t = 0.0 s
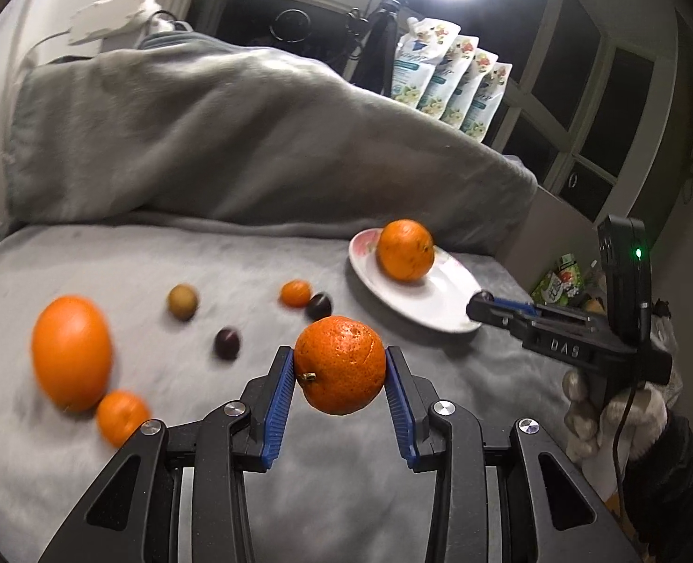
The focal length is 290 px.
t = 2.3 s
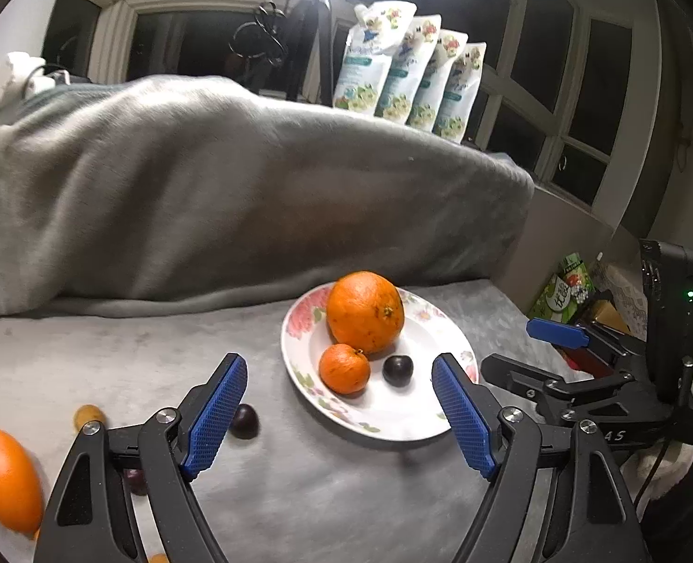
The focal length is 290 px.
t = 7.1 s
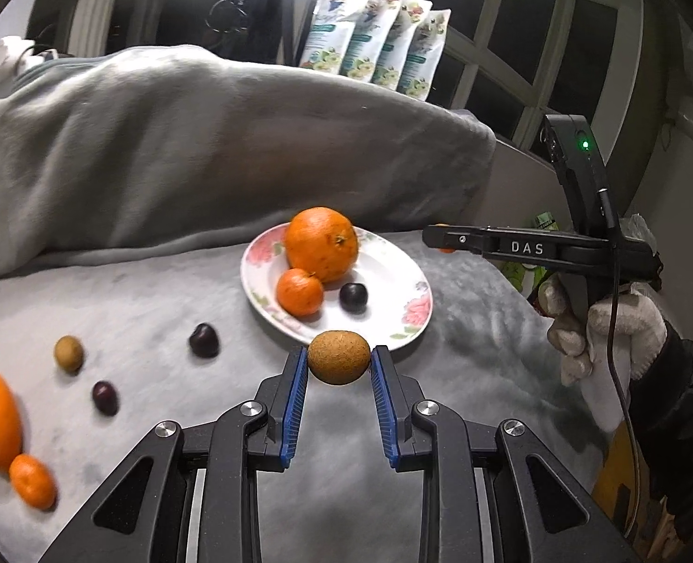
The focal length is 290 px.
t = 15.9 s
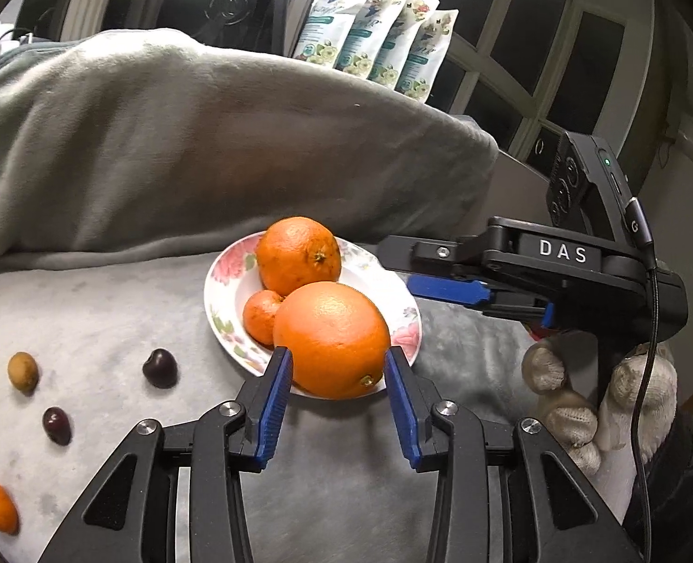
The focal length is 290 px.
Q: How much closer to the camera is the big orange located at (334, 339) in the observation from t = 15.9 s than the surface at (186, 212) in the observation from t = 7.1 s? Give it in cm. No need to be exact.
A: 12
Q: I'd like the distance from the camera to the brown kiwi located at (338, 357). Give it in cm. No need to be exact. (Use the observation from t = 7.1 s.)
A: 11
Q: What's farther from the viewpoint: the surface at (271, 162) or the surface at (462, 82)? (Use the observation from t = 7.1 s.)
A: surface at (462, 82)
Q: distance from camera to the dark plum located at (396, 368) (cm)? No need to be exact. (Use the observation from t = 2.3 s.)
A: 24
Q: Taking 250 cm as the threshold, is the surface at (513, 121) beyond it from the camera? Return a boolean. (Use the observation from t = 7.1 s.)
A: False
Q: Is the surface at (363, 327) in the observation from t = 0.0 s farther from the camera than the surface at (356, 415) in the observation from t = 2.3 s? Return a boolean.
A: False
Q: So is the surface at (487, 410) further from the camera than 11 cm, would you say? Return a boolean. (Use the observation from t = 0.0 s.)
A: True
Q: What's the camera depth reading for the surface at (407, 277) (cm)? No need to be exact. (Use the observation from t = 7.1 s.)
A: 30
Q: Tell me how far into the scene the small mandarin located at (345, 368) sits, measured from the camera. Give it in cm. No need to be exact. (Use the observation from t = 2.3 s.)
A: 21
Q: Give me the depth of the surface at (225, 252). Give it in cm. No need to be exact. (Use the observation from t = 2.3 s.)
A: 24
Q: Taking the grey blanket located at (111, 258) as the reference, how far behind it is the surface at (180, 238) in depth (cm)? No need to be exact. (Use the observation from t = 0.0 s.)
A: 6
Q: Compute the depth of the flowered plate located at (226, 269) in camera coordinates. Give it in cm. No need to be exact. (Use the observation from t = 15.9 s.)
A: 22
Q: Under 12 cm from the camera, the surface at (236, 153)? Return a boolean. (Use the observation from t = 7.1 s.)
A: False
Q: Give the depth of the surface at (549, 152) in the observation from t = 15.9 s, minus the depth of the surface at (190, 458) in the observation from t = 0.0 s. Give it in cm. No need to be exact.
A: 134
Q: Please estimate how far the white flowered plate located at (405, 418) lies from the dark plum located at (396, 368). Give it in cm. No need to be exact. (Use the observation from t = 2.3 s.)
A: 5
